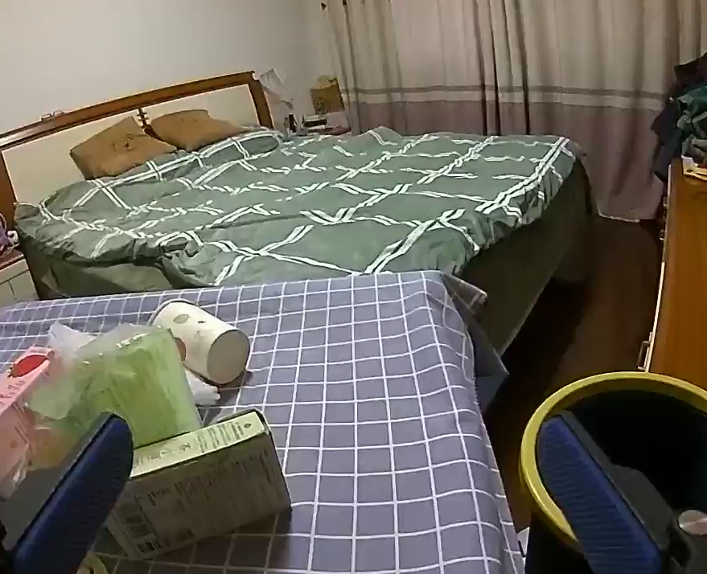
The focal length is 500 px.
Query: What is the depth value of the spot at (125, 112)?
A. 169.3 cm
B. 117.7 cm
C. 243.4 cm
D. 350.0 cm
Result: C
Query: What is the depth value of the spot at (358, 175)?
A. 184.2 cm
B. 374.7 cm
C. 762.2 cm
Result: A
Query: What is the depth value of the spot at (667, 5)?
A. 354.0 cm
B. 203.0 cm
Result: B
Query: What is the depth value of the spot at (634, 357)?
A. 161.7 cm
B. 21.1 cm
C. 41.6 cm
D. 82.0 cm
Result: A
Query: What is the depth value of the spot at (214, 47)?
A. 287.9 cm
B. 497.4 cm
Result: A
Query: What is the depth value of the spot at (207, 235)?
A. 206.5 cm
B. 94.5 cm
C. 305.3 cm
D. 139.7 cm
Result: D
